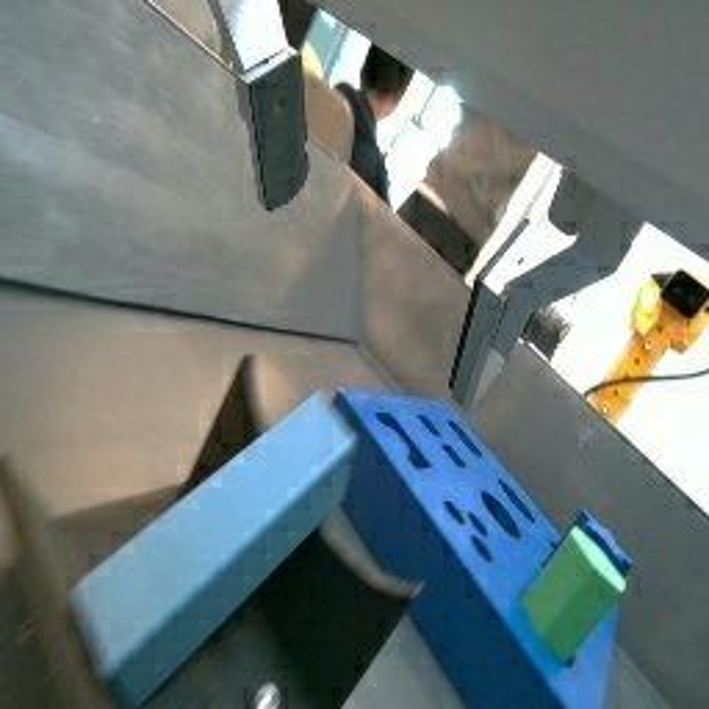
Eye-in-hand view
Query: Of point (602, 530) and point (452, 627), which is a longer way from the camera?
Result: point (602, 530)
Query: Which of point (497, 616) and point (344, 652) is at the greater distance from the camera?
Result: point (497, 616)
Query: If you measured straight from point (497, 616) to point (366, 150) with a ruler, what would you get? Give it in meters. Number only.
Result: 1.377
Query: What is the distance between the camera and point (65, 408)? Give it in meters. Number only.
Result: 0.231
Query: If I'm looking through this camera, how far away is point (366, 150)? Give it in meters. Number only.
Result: 1.480
